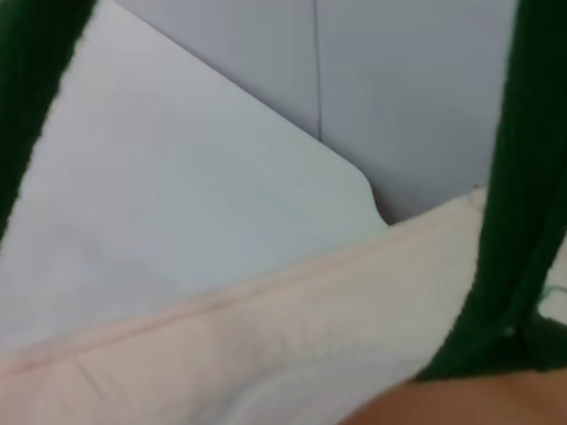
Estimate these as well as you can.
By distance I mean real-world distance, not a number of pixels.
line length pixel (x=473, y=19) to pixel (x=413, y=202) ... 13.2 cm
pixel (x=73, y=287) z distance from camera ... 44.2 cm
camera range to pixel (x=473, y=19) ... 38.4 cm
